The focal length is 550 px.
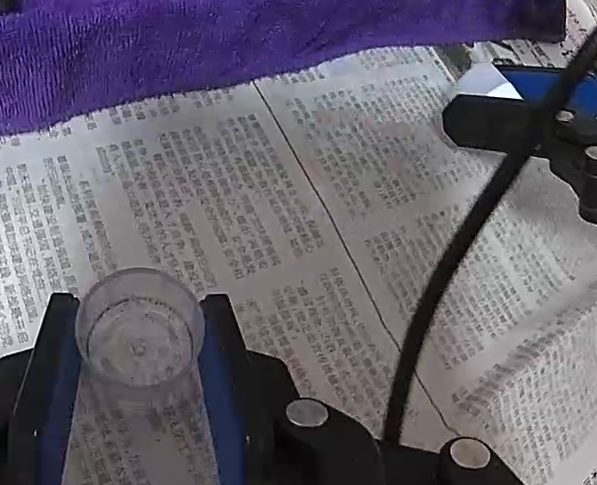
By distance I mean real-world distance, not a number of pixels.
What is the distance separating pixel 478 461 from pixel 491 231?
128 millimetres

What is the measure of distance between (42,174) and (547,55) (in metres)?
0.265

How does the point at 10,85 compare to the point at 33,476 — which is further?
the point at 10,85

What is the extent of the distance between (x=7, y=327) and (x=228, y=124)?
0.306 ft

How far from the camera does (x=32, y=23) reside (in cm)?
11.7

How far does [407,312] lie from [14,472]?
0.123m

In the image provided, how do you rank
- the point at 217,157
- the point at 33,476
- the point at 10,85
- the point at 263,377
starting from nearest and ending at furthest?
the point at 33,476 → the point at 263,377 → the point at 10,85 → the point at 217,157

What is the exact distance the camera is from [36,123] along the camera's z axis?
142 mm

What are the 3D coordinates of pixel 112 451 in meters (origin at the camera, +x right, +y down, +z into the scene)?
(-0.040, 0.050, 0.116)

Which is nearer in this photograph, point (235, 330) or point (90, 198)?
point (235, 330)

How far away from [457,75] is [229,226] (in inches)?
5.43

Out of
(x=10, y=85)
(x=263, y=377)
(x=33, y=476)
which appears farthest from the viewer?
(x=10, y=85)

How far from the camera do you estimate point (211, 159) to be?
0.536 ft

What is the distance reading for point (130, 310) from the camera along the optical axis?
12.3 cm

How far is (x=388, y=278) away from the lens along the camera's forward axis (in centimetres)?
16.8

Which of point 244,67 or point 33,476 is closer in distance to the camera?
point 33,476

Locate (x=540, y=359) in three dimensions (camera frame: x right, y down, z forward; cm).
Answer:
(8.5, 4.1, 17.2)

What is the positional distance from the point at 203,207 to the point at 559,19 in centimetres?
23.7

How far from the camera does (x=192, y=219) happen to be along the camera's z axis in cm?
15.3

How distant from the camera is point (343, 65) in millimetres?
204

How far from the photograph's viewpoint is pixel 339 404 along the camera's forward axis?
14.2cm

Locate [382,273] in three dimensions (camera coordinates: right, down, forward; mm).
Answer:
(26, 10, 168)

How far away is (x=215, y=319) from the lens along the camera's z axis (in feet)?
0.363
